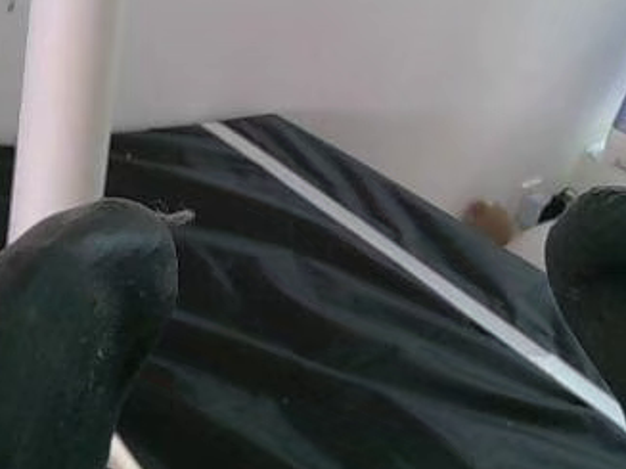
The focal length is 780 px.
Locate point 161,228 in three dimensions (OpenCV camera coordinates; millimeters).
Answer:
(-19, -1, 95)

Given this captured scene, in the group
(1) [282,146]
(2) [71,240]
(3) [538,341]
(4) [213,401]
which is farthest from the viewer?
(1) [282,146]

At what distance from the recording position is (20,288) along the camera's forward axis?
0.069 m

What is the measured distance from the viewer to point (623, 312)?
84mm

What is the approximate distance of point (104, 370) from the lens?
7.5cm

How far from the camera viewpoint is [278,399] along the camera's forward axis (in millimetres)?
375

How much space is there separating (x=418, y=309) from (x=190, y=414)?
201 millimetres

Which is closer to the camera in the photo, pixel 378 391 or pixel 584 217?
pixel 584 217

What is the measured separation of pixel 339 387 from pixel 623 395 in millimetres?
320

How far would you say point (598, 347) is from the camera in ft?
0.296

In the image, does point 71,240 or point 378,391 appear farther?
point 378,391

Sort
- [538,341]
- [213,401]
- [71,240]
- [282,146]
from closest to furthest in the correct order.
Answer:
[71,240]
[213,401]
[538,341]
[282,146]

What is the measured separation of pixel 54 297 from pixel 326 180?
586 mm

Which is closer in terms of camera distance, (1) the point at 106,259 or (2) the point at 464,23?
(1) the point at 106,259

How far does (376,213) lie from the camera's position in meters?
0.620

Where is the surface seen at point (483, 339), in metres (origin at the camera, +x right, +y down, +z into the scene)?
(0.110, 0.068, 0.490)

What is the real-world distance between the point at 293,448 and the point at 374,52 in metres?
0.525

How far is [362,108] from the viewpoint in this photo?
0.806m

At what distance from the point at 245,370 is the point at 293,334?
50 millimetres

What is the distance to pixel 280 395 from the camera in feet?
1.237

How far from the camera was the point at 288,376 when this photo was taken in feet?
1.289

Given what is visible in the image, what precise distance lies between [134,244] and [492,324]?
45.2 centimetres

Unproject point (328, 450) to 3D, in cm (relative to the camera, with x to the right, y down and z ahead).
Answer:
(0.8, 9.9, 35.3)
